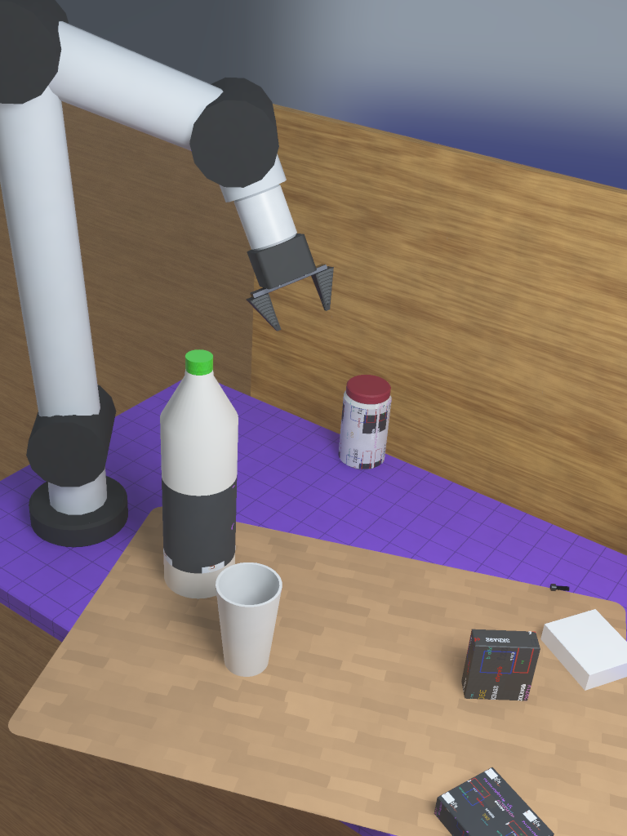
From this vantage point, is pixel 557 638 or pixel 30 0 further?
pixel 557 638

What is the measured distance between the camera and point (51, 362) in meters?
1.14

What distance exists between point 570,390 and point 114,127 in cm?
485.6

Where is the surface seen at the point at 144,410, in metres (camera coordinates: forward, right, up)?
(1.551, -0.269, 0.012)

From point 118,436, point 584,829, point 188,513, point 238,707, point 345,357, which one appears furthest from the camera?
point 345,357

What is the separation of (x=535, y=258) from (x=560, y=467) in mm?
335

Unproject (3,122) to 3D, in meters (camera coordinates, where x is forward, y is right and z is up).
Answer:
(0.995, -0.316, 0.302)

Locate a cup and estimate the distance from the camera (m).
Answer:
(247,620), 1.030 m

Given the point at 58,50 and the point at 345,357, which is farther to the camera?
the point at 345,357

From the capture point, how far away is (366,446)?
55.75 inches

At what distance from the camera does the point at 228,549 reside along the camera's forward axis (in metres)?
1.17

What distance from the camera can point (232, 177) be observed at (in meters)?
1.08

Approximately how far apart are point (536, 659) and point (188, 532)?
41.5 centimetres

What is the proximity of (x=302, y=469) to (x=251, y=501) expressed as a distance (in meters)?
0.11

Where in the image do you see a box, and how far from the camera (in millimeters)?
[588,648], 1119 millimeters

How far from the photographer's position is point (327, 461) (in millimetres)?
1459

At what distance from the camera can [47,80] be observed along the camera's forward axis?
0.96 meters

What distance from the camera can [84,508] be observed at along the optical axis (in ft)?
4.12

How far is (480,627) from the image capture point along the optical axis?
117.6cm
